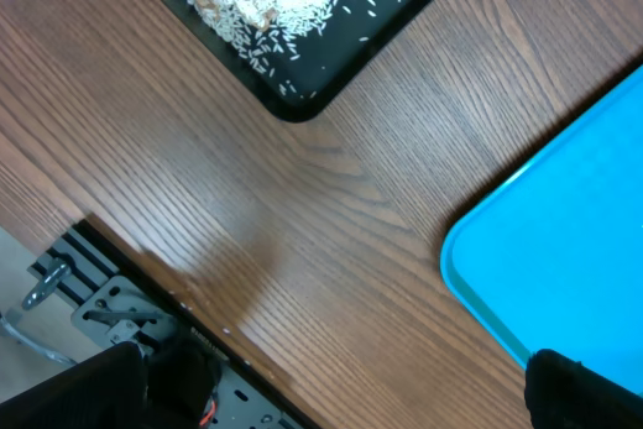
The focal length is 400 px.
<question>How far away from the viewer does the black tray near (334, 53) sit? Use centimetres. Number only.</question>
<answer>30.1</answer>
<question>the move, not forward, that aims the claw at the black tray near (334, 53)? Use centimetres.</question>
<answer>left by 0.3; up by 5.5</answer>
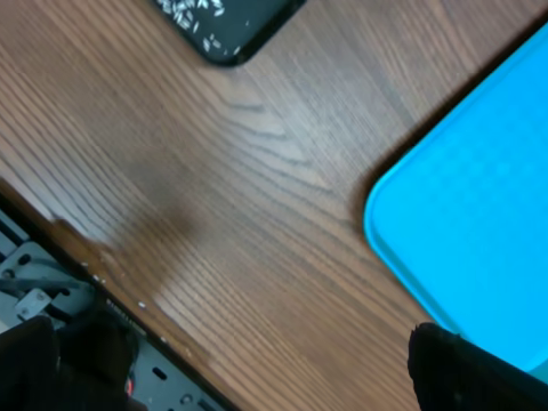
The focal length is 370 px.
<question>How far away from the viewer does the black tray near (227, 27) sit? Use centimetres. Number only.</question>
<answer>28.3</answer>
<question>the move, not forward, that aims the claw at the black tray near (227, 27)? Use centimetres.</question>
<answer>left by 0.6; up by 7.1</answer>
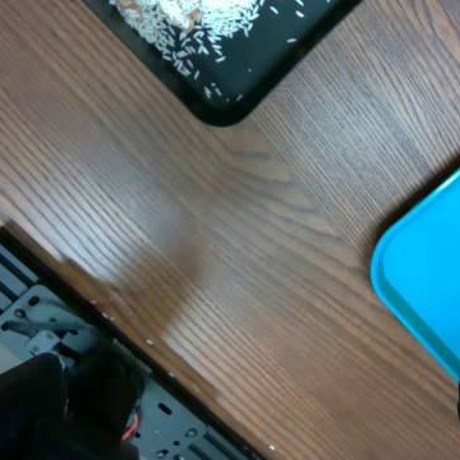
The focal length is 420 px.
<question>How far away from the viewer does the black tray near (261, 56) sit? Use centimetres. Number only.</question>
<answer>30.2</answer>
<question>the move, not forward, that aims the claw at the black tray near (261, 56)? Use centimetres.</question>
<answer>left by 0.3; up by 5.4</answer>
